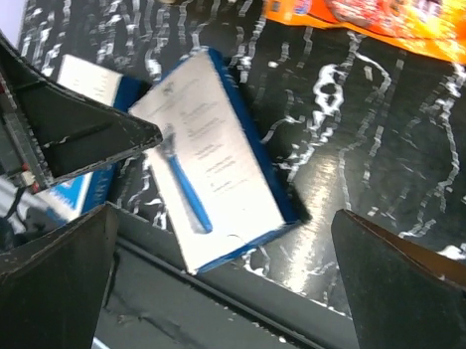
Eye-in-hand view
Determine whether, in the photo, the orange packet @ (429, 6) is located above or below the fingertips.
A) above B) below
A
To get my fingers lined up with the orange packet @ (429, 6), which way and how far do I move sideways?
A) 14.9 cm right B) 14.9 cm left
A
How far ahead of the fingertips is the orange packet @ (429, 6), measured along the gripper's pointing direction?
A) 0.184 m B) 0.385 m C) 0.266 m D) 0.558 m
A
